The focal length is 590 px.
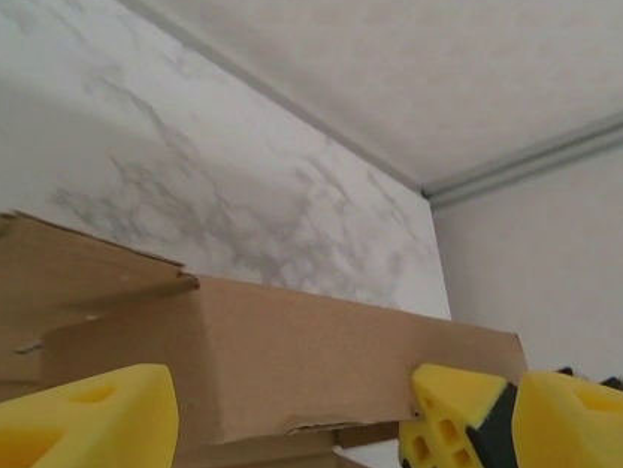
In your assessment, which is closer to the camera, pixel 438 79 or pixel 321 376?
pixel 321 376

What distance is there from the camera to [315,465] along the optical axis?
0.430m

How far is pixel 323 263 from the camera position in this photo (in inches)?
21.43

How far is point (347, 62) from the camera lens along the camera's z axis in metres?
0.567

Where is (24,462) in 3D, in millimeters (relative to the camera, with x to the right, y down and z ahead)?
(-36, 29, 76)

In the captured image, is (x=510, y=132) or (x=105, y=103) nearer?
(x=105, y=103)

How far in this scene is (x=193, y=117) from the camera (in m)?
0.454

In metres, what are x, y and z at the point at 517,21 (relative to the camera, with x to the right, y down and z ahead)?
(0.192, -0.197, 0.527)

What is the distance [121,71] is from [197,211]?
11.0cm

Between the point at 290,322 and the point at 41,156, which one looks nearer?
the point at 290,322

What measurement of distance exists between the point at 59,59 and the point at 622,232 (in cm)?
65.1

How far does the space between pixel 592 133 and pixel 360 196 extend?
33.2cm

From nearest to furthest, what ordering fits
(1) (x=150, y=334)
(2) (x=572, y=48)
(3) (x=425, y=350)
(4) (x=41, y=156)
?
(1) (x=150, y=334) < (3) (x=425, y=350) < (4) (x=41, y=156) < (2) (x=572, y=48)

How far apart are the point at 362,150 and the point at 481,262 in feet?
0.833

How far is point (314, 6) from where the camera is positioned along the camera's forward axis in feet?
1.607

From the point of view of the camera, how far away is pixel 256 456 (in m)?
0.388

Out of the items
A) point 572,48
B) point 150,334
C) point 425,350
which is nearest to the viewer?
point 150,334

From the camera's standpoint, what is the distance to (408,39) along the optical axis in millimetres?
541

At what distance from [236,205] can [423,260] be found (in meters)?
0.347

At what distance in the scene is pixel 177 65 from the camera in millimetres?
456

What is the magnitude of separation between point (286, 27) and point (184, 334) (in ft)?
1.314

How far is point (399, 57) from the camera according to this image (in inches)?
22.26

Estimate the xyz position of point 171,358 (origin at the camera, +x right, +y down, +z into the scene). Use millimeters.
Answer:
(-40, 36, 172)
